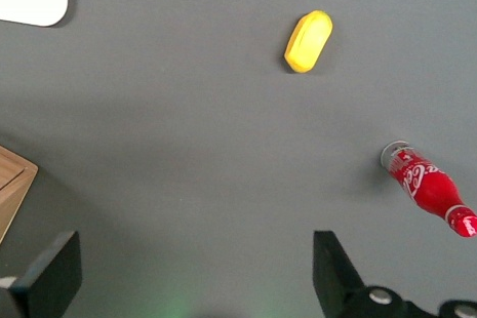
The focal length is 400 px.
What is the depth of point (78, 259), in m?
0.145
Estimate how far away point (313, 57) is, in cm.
50.3
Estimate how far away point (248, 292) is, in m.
0.654
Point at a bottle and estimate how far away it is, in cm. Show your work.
Position in the image: (428, 193)
Edge pixels: (417, 205), (447, 174)
Span in the image = √((447 − 417)² + (205 − 174)²) = 43 px
True span ≈ 5.3 cm
Depth = focal length × true span ÷ span in the image = 400 × 5.3 ÷ 43 = 49.3 cm
